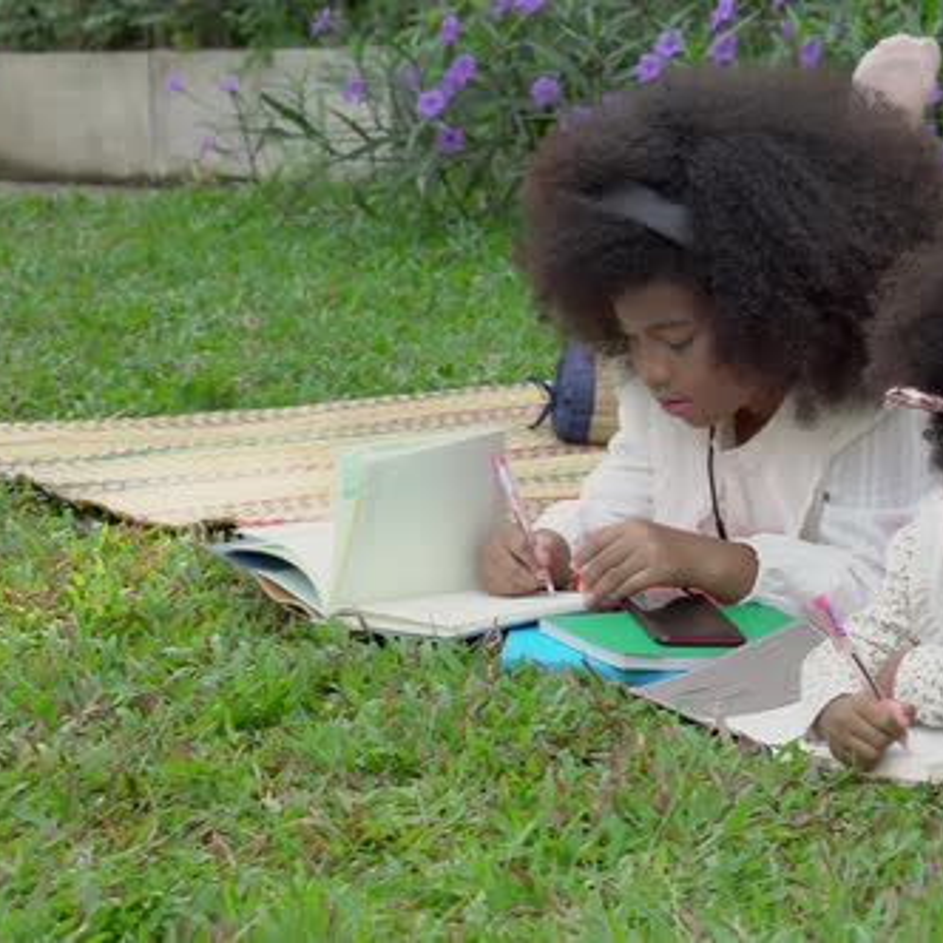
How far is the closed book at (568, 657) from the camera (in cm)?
350.6
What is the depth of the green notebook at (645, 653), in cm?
350.2
